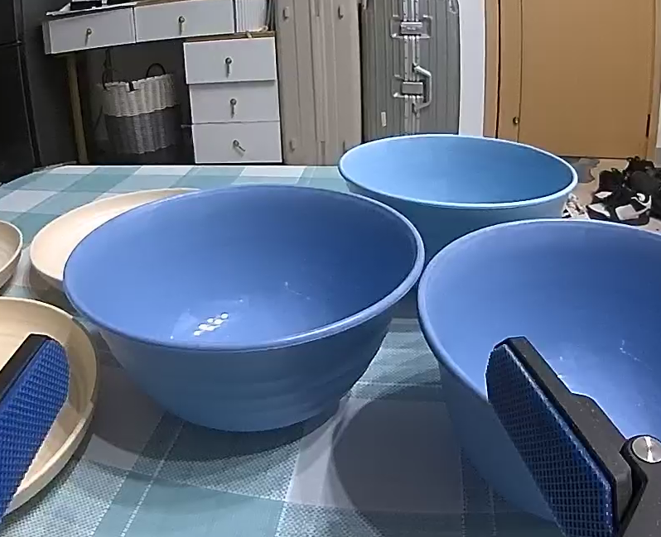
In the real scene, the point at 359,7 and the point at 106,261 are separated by 179 cm, point to point.
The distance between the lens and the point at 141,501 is 22 cm.
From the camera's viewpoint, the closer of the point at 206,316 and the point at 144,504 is the point at 144,504.
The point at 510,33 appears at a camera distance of 219 cm.
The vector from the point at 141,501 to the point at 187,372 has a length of 9 cm.
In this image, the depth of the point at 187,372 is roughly 19 cm.
